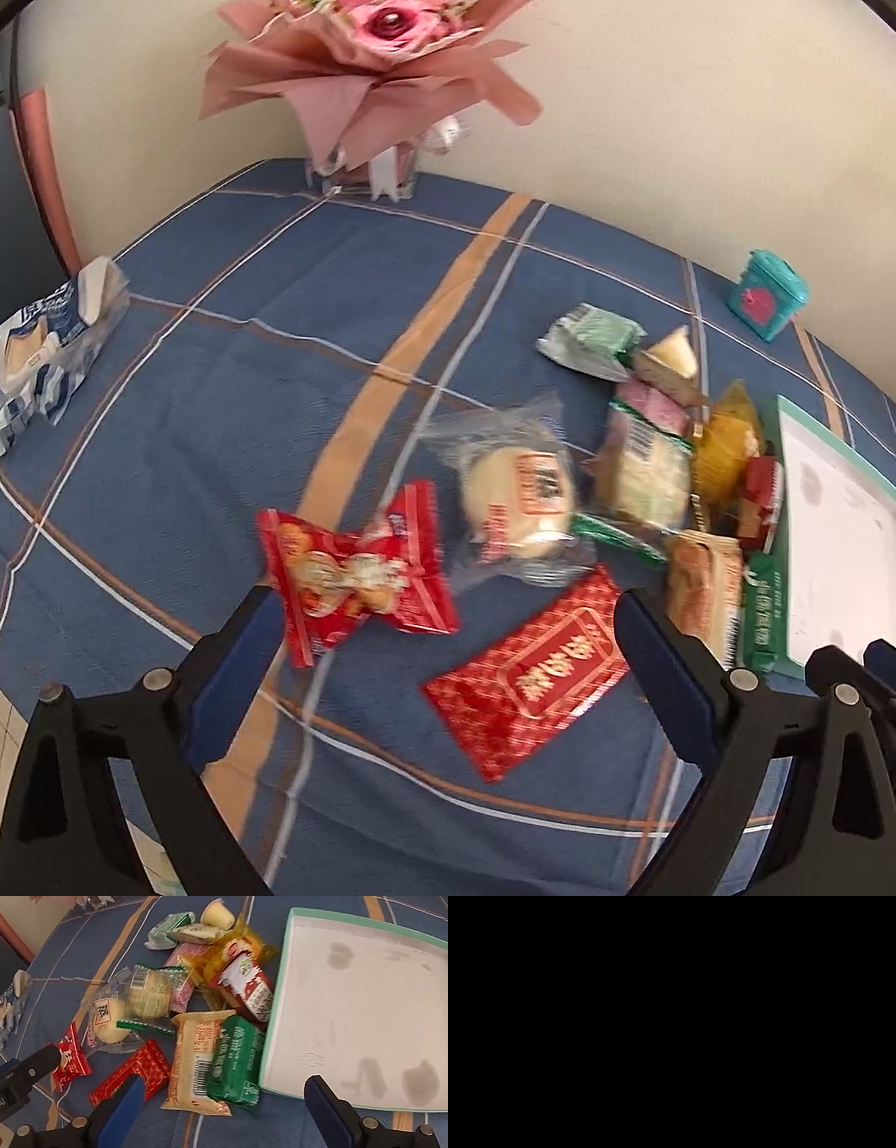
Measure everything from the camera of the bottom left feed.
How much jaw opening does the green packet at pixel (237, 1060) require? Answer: 4.2 cm
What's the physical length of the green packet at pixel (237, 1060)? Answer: 7.2 cm
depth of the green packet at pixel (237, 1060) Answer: 17.9 cm
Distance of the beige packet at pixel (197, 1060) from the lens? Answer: 19.3 cm
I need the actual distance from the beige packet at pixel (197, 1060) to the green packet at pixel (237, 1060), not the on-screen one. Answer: 3.7 cm
